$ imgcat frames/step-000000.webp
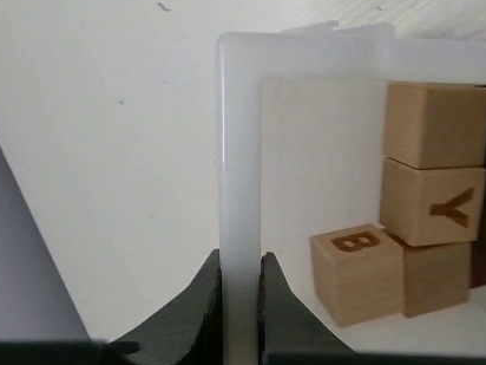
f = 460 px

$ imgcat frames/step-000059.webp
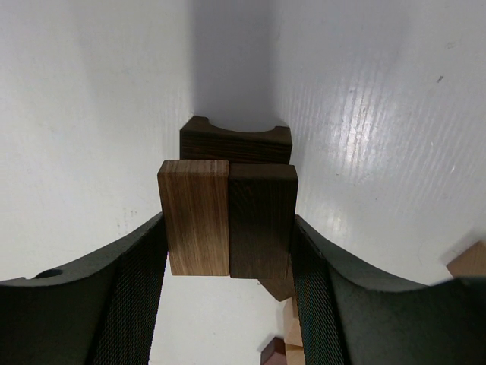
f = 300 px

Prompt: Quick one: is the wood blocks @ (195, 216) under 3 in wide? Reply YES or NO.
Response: YES

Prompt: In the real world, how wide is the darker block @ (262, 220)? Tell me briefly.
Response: About 1.1 in.

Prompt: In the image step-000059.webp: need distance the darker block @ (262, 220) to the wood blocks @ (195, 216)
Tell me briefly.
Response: Around 1.2 in.

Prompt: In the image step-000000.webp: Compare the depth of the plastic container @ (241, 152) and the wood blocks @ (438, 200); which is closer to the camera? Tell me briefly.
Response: The plastic container, I think.

